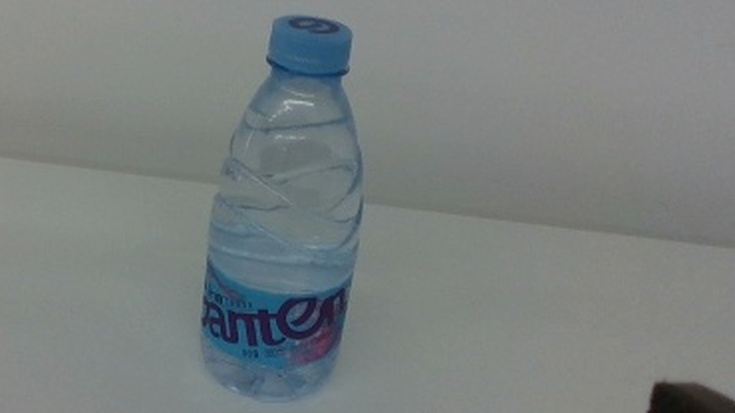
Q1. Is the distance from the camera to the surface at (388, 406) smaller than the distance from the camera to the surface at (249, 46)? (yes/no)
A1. yes

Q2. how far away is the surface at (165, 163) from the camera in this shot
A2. 25.6 inches

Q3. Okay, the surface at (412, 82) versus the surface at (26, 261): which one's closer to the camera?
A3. the surface at (26, 261)

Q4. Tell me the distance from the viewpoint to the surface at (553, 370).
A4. 18.9 inches

